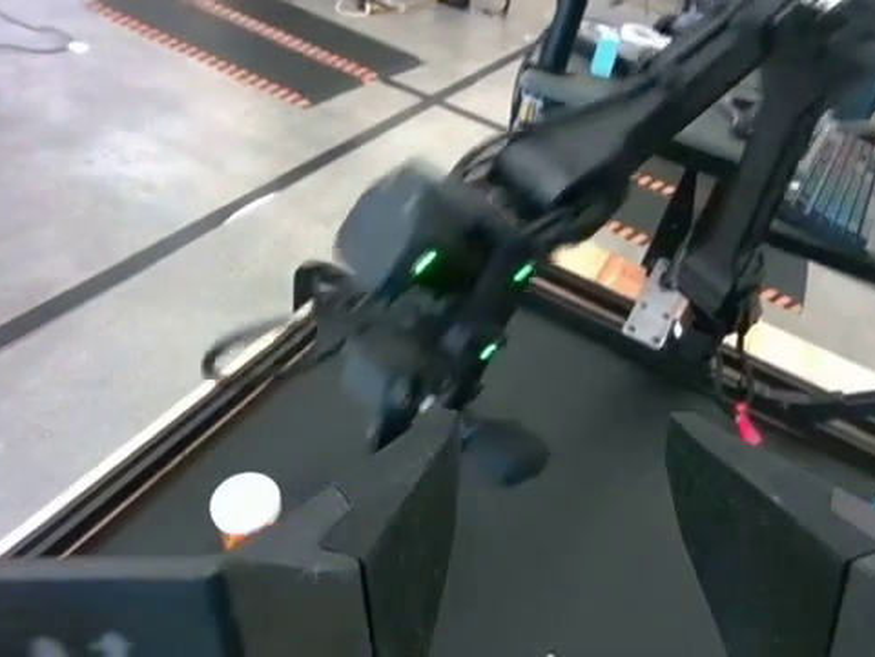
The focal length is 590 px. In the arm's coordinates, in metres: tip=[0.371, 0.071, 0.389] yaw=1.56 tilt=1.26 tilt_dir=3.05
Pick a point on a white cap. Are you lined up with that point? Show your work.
White cap: at (245, 499)
Where the gripper would land, going straight down: below the image
Error right in the image ≈ -0.129 m
Error up in the image ≈ 0.176 m
Image right, in the arm's axes = (cos(yaw), sin(yaw)) = (cos(1.56), sin(1.56)) = (0.011, 1.000)
Image up, in the arm's axes = (-sin(yaw), cos(yaw)) = (-1.000, 0.011)
Move = error right × image right + error up × image up = -0.129 × (0.011, 1.000) + 0.176 × (-1.000, 0.011) = (-0.177, -0.127) m
New position = tip + move = (0.371, 0.071) + (-0.177, -0.127) = (0.194, -0.056) m
Distance to move = √((-0.177)² + (-0.127)²) = 0.218 m
Lined up (within 0.02 m)? 0.218 ≥ 0.02, so no
